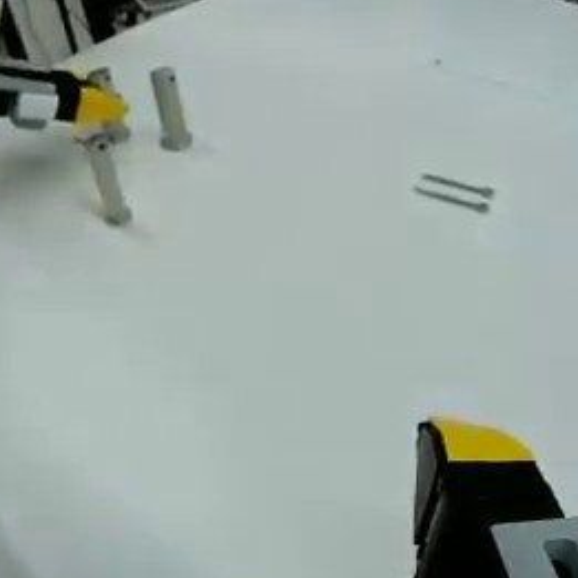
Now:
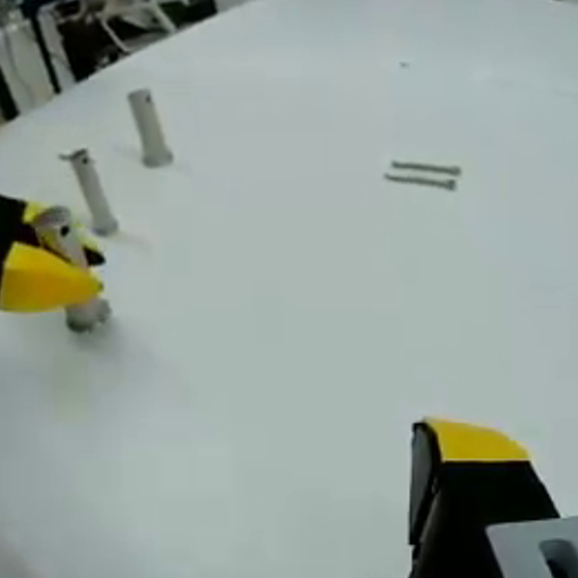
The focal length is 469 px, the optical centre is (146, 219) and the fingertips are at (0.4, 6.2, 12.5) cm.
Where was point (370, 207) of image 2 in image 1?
[397, 219]
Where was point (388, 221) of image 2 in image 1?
[414, 236]
